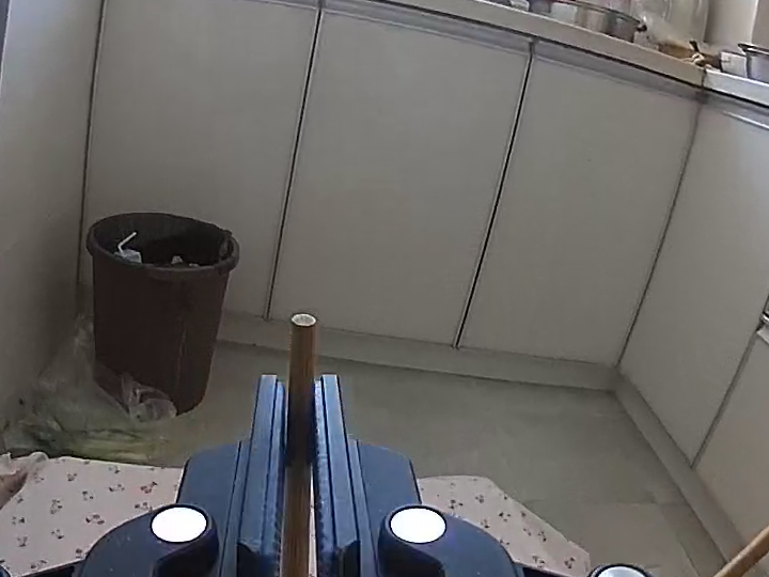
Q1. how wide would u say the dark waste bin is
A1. About 219 millimeters

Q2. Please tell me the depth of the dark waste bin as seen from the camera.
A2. About 1019 millimeters

